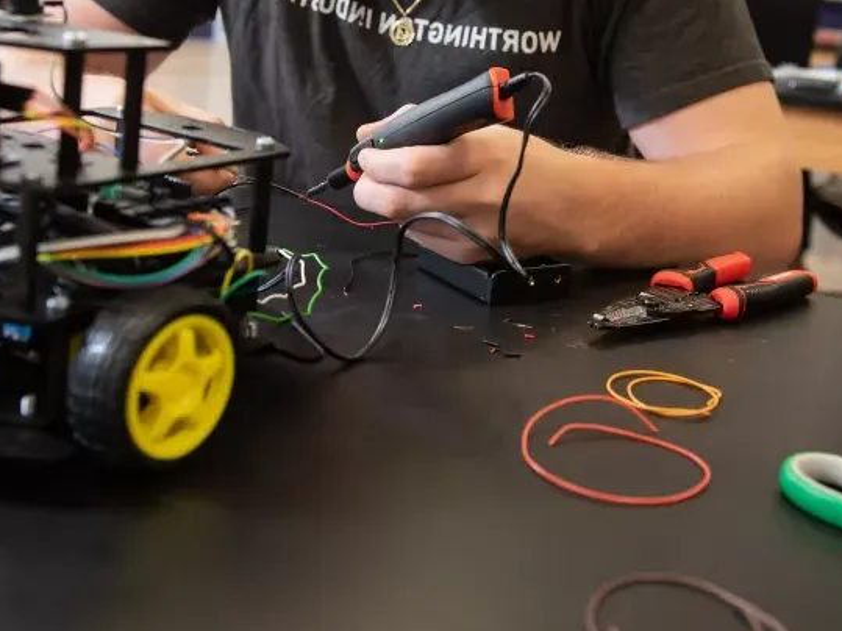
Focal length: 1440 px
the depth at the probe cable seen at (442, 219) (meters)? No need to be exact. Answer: 0.87 meters.
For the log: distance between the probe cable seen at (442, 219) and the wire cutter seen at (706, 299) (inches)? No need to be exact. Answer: 6 inches.
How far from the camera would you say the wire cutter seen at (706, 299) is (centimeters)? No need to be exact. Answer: 85 centimeters.
